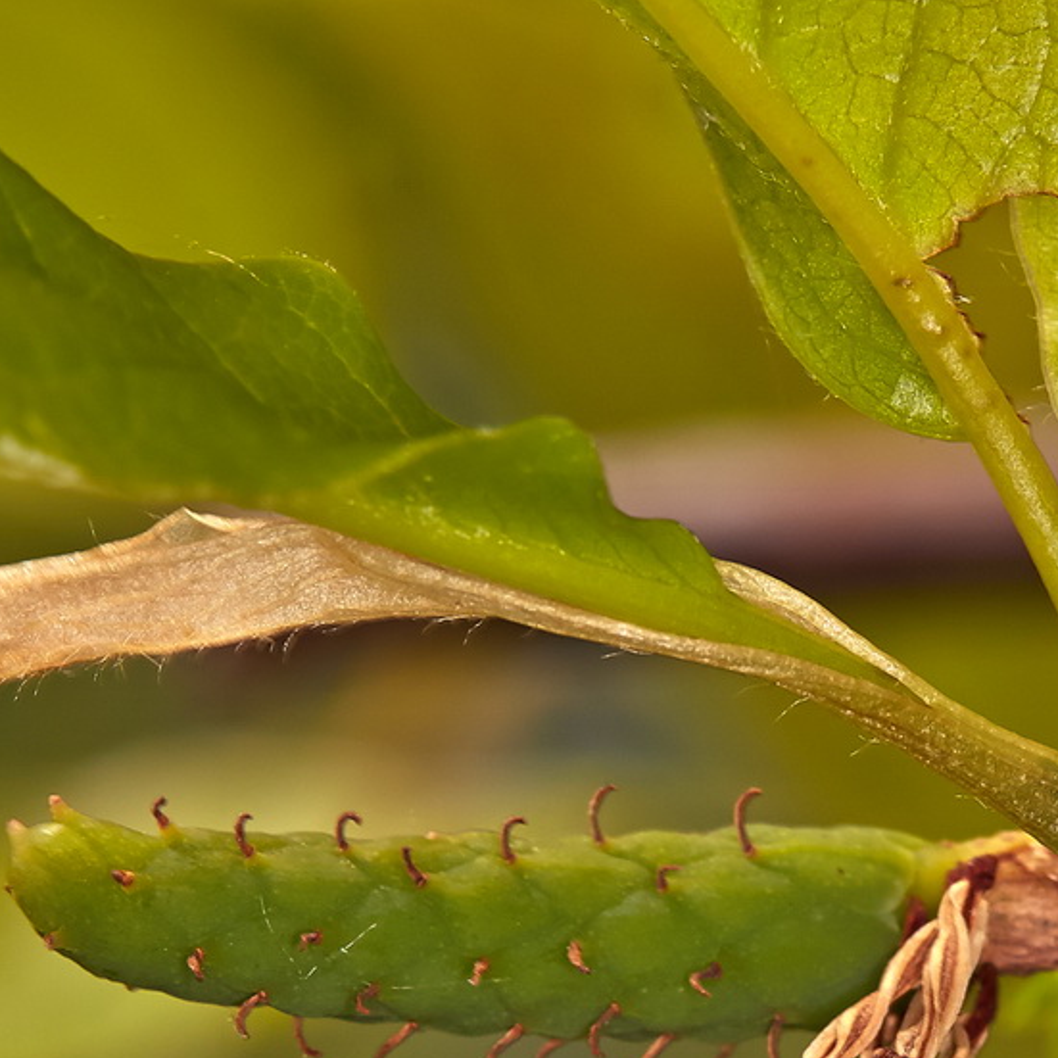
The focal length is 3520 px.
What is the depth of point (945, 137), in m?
0.147
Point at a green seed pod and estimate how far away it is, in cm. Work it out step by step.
Position in the image: (486, 920)
Endpoints: (20, 903), (899, 936)
Apparent size = √((899 - 20)² + (936 - 903)²) = 880 px
Actual size ≈ 3.7 cm
Distance = focal length · actual size / apparent size = 3520 · 3.7 / 880 = 14.8 cm
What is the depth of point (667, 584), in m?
0.143
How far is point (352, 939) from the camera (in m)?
0.147
